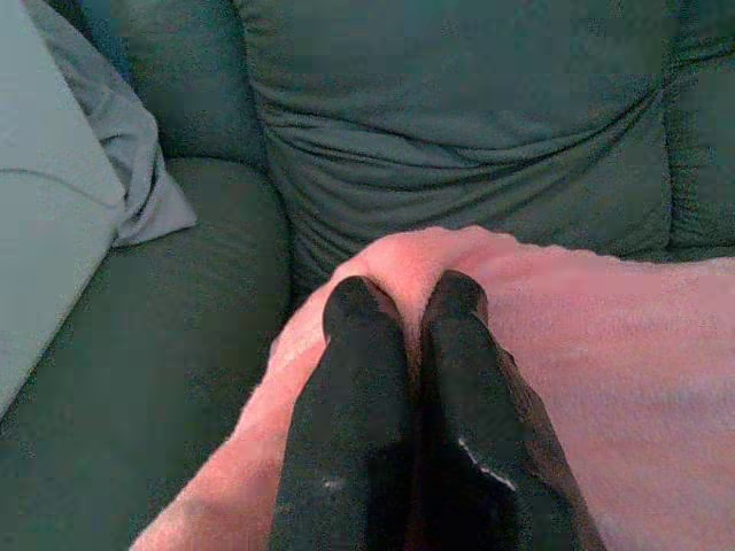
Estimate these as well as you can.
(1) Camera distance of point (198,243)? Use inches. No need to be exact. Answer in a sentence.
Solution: Point (198,243) has a depth from the camera of 19 in.
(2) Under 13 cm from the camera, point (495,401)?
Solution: yes
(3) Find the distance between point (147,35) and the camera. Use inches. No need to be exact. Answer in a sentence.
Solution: Point (147,35) sits 22 in from the camera.
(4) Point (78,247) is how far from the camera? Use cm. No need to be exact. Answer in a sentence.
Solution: The depth of point (78,247) is 41 cm.
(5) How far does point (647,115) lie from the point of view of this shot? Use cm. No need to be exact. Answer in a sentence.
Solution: The camera sees point (647,115) at a depth of 57 cm.
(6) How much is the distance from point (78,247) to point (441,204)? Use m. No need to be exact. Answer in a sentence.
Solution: A string stretched from point (78,247) to point (441,204) would measure 0.37 m.
